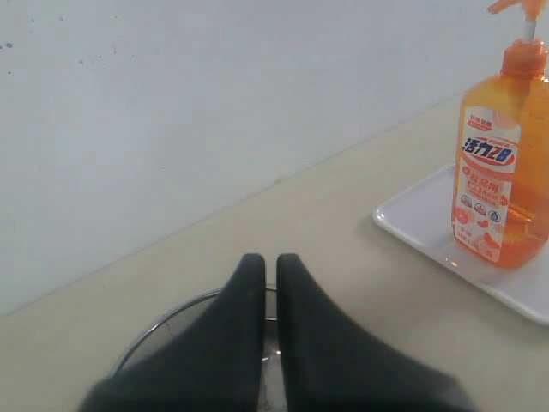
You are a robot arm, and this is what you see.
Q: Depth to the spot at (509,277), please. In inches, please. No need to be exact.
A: It's 19 inches away.
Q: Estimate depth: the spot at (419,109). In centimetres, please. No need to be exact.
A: 81 centimetres or so.
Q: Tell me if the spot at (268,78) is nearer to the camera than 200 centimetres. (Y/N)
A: Y
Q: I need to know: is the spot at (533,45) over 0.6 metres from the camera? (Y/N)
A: N
